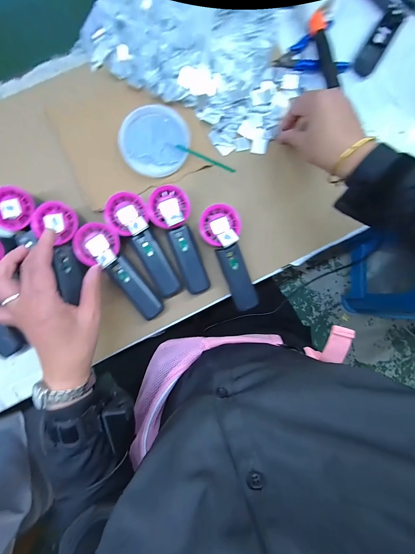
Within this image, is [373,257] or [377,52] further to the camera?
[373,257]

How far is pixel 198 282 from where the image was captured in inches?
14.84

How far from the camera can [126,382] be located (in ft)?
1.451

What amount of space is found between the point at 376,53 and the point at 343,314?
0.979 meters

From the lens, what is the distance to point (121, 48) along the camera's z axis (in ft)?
1.254

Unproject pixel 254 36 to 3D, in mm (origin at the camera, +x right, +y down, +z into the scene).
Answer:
(69, -353, 380)

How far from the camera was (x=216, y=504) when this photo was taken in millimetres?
166

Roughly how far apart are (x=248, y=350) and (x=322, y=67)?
17.69 inches

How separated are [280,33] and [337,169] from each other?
0.265 m

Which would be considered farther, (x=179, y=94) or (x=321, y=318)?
(x=321, y=318)

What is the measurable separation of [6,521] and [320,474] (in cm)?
64.4

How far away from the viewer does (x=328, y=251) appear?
1133 millimetres

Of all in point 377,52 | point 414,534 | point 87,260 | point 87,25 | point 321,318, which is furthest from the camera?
point 321,318

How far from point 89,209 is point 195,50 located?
0.895 ft

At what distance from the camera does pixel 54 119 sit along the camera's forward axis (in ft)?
1.254

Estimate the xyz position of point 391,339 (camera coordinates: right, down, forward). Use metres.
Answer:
(0.856, 0.292, 1.181)

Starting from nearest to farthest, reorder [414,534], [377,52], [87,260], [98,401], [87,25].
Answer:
[414,534] < [98,401] < [87,260] < [87,25] < [377,52]

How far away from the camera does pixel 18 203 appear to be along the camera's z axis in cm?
33.3

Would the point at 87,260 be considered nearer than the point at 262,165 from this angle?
Yes

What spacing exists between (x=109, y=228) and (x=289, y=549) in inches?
13.53

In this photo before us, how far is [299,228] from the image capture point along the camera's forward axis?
50.6 centimetres

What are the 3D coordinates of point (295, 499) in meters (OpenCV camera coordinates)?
(0.055, 0.139, 0.156)

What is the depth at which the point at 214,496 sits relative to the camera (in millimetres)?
170
